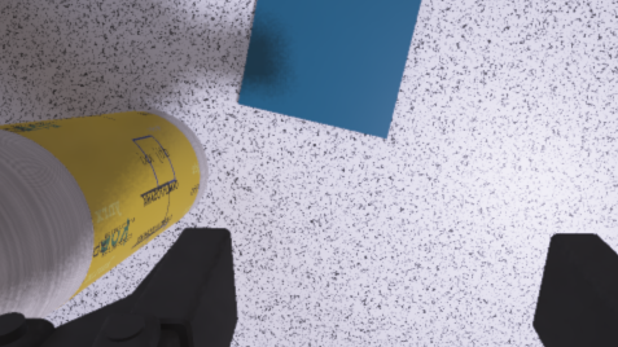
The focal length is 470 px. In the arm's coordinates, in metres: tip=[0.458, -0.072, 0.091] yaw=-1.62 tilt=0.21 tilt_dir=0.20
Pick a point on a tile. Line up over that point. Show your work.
Tile: pixel (329, 40)
Where the gripper would land: (371, 150)
Gap right in the image ≈ -0.025 m
Gap up in the image ≈ 0.061 m
Image right, in the arm's axes = (cos(yaw), sin(yaw)) = (cos(-1.62), sin(-1.62)) = (-0.049, -0.999)
Image up, in the arm's axes = (-sin(yaw), cos(yaw)) = (0.999, -0.049)
Move = gap right × image right + gap up × image up = -0.025 × (-0.049, -0.999) + 0.061 × (0.999, -0.049) = (0.062, 0.022) m
Target = tip + move = (0.458, -0.072) + (0.062, 0.022) = (0.520, -0.050) m
Distance to move = √(0.062² + 0.022²) = 0.066 m
Already lined up (within 0.02 m)? 0.066 ≥ 0.02, so no
